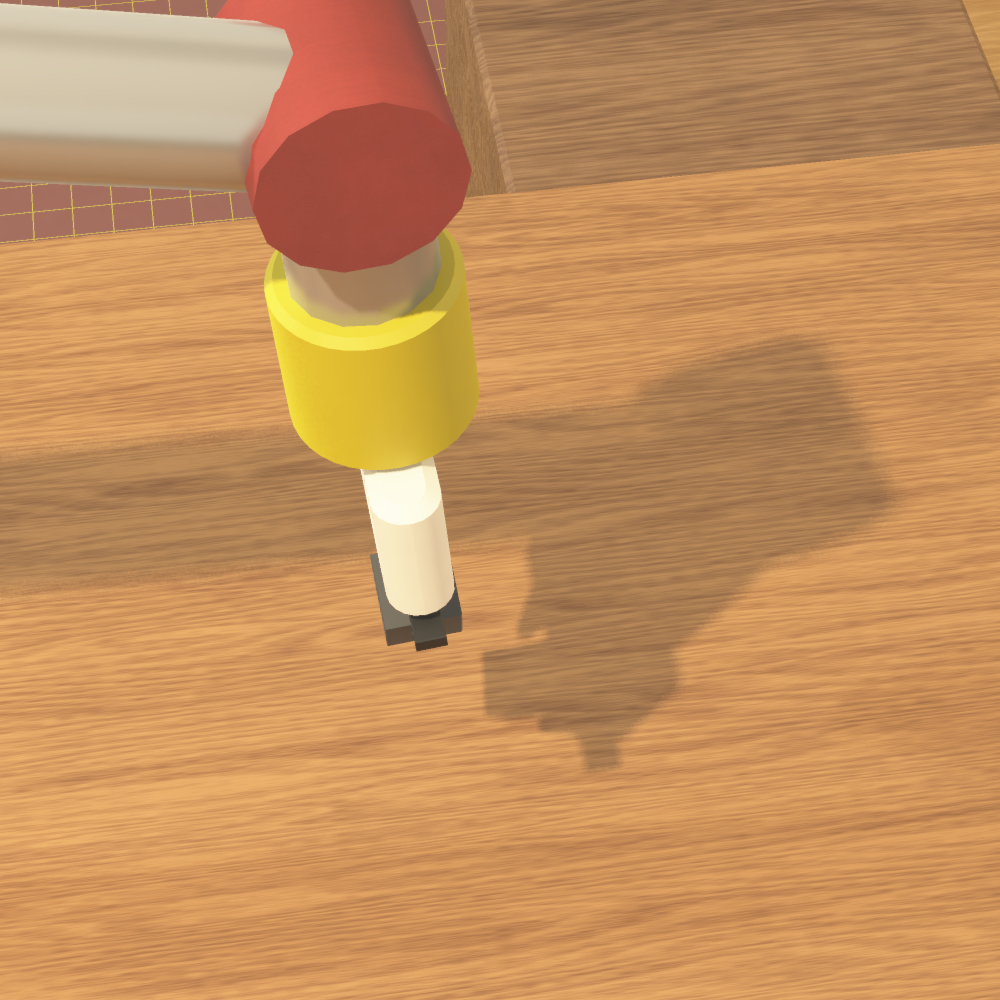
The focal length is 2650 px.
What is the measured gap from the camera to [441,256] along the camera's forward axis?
87.0 cm

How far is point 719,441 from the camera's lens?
1.22 metres

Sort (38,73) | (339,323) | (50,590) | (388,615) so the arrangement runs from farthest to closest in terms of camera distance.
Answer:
(50,590) > (388,615) > (339,323) > (38,73)

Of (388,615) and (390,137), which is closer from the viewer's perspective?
(390,137)

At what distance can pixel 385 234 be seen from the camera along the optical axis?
2.649ft

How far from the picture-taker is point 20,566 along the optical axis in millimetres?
1172

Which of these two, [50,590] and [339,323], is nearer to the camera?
[339,323]

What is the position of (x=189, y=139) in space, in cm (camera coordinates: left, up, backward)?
(9.1, 10.6, -77.5)

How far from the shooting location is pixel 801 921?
3.462 ft

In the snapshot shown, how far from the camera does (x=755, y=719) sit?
1119mm

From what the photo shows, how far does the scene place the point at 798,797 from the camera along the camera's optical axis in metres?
1.09

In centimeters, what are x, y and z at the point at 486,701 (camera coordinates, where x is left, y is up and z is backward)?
(0.6, -8.6, -112.5)

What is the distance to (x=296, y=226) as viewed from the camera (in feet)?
2.61

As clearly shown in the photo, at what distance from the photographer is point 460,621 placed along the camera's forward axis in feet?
3.29

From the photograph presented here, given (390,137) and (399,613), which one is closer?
(390,137)

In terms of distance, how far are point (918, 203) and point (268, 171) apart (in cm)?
61.8

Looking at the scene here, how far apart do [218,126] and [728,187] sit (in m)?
0.59

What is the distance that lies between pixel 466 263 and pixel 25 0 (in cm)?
128.1

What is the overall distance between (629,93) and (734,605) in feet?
1.36

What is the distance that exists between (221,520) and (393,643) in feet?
0.65

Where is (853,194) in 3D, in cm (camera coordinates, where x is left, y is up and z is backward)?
(-17.8, 15.4, -133.0)

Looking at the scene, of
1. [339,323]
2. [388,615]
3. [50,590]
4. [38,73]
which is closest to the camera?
[38,73]

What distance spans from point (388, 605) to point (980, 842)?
0.895 ft
